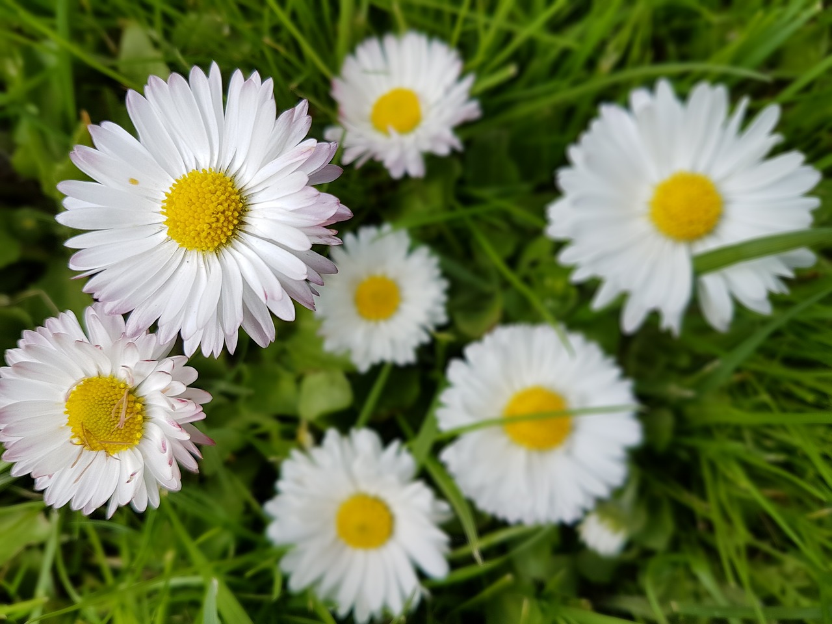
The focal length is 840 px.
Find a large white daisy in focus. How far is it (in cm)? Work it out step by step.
Pixel: (205, 210)
Edge pixels: (140, 330), (270, 80)
Apparent size = √((270 − 140)² + (330 − 80)²) = 282 px
Physical size ≈ 2.5 cm
Distance = focal length × physical size ÷ apparent size = 840 × 2.5 ÷ 282 = 7.4 cm
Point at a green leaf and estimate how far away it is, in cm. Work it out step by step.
Pixel: (456, 504)
Edge pixels: (431, 457), (481, 563)
Apparent size = √((481 − 431)² + (563 − 457)²) = 117 px
Physical size ≈ 1.6 cm
Distance = focal length × physical size ÷ apparent size = 840 × 1.6 ÷ 117 = 11.5 cm
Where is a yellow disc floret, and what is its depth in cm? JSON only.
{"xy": [203, 210], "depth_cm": 7.6}
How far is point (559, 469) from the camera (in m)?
0.117
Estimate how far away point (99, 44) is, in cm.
12.1
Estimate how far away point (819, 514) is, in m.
0.113
